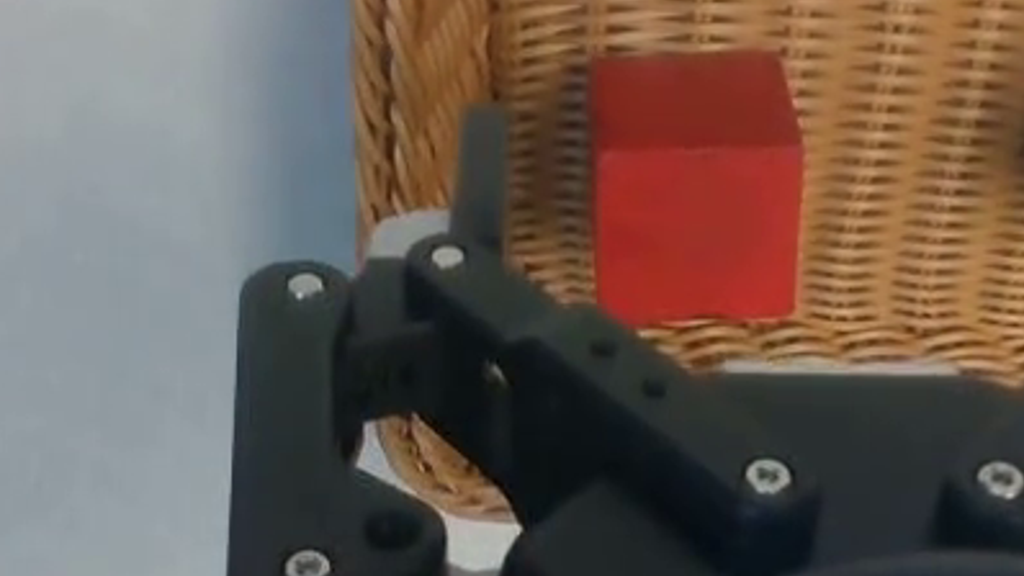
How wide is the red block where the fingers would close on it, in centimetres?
Maybe 4.7 cm.
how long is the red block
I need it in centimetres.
around 6.6 cm
